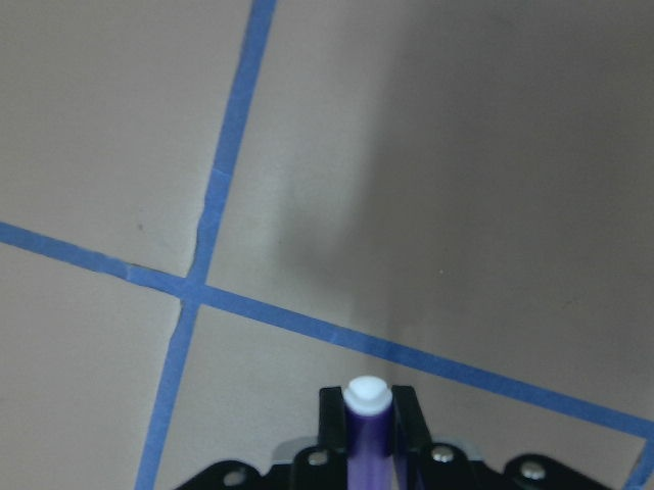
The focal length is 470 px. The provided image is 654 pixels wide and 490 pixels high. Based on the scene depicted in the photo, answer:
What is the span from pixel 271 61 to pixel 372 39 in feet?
0.145

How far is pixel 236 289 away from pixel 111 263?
0.200 ft

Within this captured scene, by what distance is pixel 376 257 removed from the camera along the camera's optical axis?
22.2 cm

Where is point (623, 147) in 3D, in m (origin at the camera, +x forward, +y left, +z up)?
(0.206, -0.128, 0.043)

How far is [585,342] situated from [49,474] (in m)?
0.286

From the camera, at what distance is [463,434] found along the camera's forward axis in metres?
0.240

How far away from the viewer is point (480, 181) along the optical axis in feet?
0.696

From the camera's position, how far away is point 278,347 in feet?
0.767

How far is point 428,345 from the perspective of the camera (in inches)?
9.06

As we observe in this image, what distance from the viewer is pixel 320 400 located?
0.472 feet

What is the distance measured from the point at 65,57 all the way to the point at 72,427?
18.4 centimetres

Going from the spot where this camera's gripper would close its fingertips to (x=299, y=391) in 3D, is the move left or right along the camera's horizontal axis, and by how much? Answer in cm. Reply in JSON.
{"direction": "left", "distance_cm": 2.7}

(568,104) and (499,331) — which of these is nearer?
(568,104)

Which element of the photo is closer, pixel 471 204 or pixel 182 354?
pixel 471 204

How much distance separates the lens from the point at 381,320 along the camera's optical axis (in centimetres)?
22.9

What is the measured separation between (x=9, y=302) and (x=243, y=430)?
0.133m

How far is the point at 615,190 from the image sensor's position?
210mm

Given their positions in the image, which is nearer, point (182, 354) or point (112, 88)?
point (112, 88)

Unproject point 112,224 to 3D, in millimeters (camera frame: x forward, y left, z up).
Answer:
(223, 102, 11)

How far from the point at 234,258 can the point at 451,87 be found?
12.4 centimetres

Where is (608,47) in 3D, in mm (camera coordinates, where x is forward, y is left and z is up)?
(197, -117, 84)

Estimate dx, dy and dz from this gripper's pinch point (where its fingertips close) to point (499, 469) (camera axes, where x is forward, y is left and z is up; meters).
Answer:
(-0.056, -0.025, 0.008)

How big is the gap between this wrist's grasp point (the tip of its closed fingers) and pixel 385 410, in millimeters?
23

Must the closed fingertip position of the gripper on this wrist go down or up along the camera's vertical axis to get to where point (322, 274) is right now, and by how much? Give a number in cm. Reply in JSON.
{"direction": "up", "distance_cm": 4.5}

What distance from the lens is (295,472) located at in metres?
0.107
